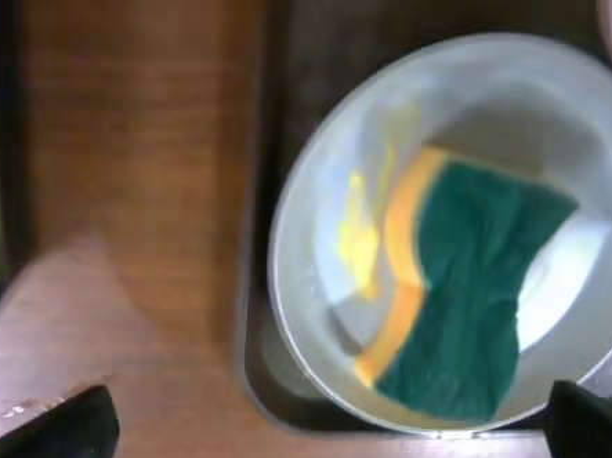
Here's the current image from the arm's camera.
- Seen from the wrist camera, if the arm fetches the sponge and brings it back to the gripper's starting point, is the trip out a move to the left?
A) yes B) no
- B
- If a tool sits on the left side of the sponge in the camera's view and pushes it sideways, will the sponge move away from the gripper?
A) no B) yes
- B
